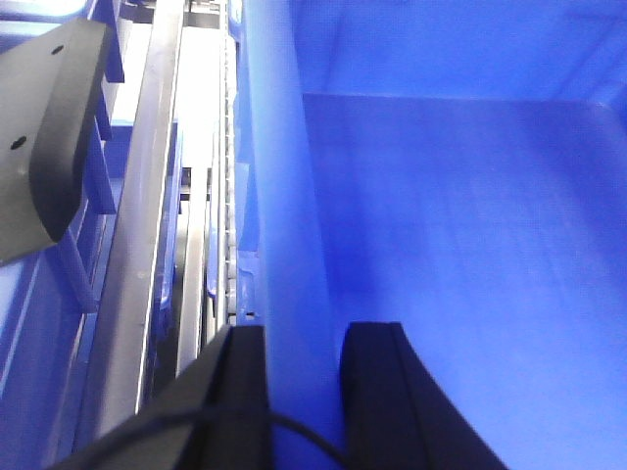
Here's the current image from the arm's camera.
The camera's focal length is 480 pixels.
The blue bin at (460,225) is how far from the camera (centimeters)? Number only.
32.1
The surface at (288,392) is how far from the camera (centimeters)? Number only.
9.0
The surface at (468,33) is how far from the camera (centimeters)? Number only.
31.4
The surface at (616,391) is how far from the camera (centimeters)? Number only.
28.2
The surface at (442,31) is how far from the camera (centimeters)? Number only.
31.0
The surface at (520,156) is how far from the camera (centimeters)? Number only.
35.3
